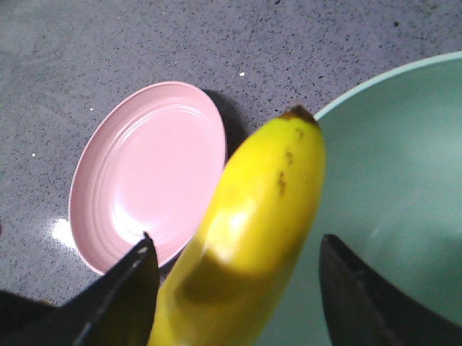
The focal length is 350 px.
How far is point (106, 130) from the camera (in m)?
0.40
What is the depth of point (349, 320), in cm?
8.4
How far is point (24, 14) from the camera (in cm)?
73.7
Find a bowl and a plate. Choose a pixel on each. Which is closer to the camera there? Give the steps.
Bowl: pixel (390, 181), depth: about 21.4 cm
Plate: pixel (152, 174), depth: about 36.2 cm
Compare the depths: 21.4 < 36.2
Closer to the camera: bowl
